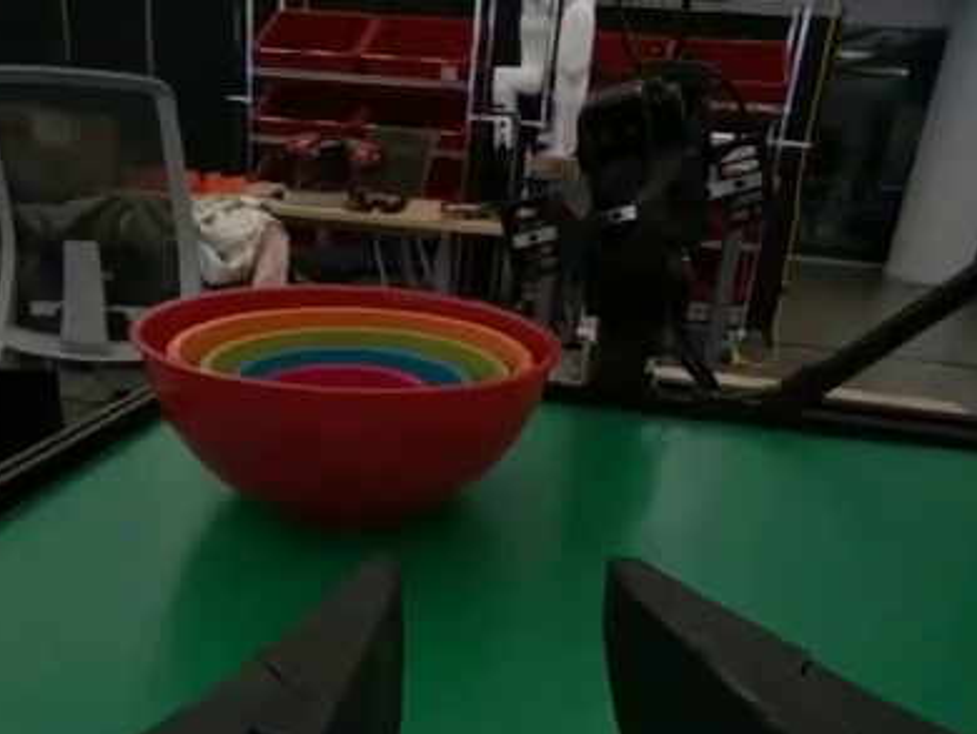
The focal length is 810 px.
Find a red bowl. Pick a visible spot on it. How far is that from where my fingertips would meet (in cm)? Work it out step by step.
Where the fingertips would meet: at (522, 600), depth ≈ 11.0 cm
Red bowl: at (349, 454), depth ≈ 41.9 cm
Forward = object depth − fingertip depth = 41.9 − 11.0 = 30.9 cm
Right of the fingertips ≈ -6.0 cm
Down from the fingertips ≈ -2.1 cm
Distance = √(forward² + right² + down²) = √(30.9² + (-6.0)² + (-2.1)²) = 31.5 cm
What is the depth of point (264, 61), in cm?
353.9
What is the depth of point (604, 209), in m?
0.563
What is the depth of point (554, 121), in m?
2.497
